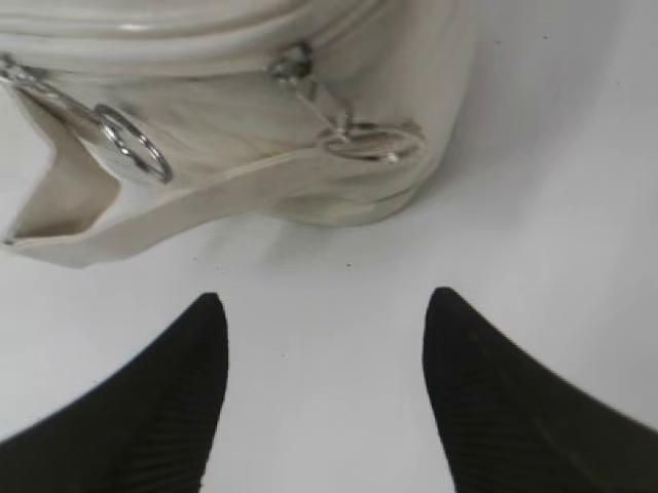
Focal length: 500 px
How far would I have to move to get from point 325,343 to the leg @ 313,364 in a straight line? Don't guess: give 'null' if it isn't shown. null
